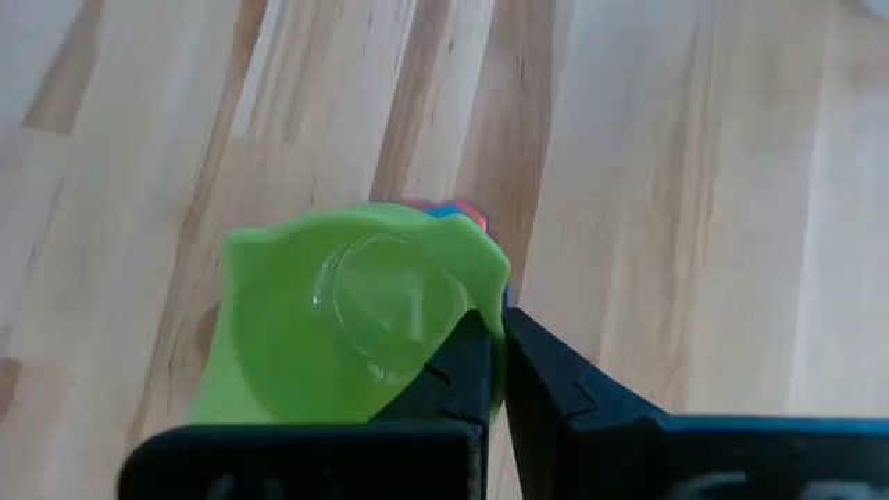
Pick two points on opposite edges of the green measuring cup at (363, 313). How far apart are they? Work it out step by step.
True span ~ 6.6 cm
Edge pixels: (220, 313), (500, 313)
Apparent span = 500 - 220 = 280 px
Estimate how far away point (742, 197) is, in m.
0.232
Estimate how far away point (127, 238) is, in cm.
25.1
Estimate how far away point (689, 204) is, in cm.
23.3
